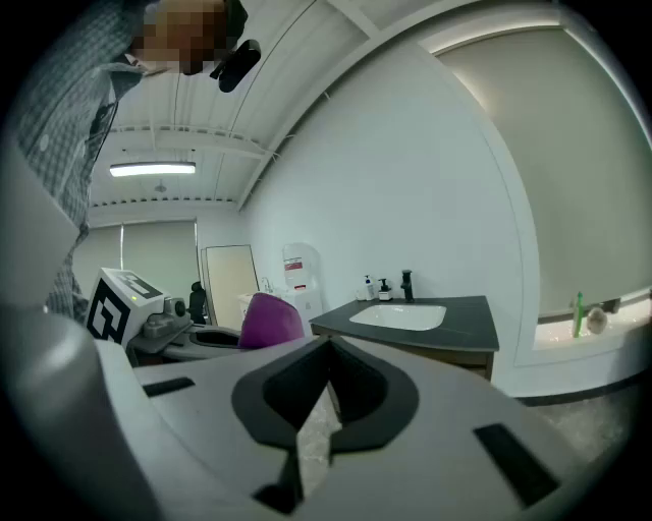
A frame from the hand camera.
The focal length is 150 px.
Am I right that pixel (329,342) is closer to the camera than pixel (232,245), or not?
yep
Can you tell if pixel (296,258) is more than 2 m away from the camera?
nope
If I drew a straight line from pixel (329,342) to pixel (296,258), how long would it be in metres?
~1.377 m
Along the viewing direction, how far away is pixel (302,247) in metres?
~1.492 m
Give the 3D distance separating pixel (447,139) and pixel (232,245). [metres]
~3.530 m
